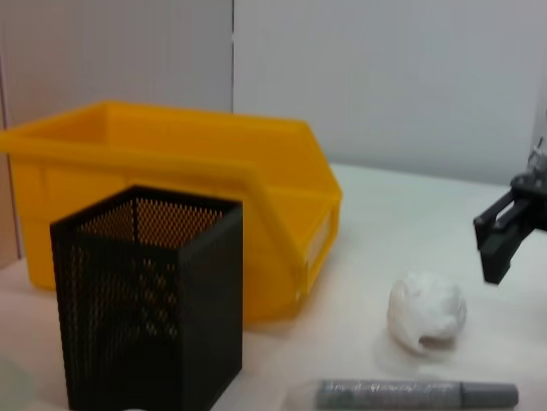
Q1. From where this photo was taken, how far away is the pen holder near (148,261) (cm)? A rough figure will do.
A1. Looks like 28 centimetres.

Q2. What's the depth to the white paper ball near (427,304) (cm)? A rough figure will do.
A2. I'd say 39 centimetres.

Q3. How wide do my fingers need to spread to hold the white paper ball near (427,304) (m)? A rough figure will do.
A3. About 0.05 metres.

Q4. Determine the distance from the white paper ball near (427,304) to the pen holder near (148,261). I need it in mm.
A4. Estimated: 187 millimetres.

